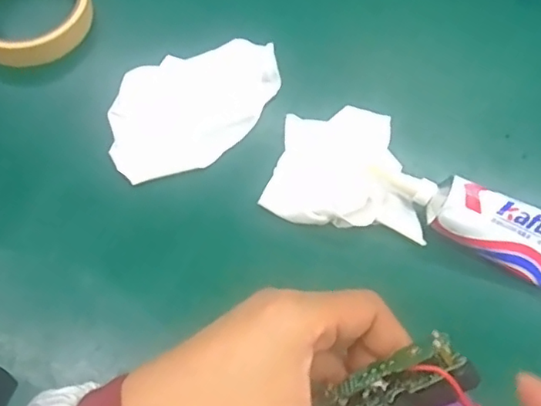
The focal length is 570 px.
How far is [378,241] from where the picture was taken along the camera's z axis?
33.9 cm

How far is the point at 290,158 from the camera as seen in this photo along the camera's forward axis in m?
0.35

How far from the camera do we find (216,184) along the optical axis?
34.7cm

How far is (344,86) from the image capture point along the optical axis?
386 millimetres

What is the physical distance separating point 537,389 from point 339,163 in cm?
17.5

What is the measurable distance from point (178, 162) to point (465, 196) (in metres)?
0.17

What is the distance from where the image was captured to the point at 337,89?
0.38m

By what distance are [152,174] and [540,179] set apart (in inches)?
9.48

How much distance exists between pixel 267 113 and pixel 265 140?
2.2cm

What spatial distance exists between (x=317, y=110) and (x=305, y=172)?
0.167ft

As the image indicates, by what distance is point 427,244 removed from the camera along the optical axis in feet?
1.12

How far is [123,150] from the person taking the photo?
349 mm

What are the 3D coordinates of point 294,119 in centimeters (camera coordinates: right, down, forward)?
(1.3, -5.3, 36.9)

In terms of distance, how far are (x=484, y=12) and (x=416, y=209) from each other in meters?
0.17

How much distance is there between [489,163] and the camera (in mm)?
373

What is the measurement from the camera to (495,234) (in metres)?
0.32

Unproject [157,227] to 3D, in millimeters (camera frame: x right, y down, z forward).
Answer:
(-69, 15, 331)

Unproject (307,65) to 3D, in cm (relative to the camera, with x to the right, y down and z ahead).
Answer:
(2.3, -9.3, 39.3)
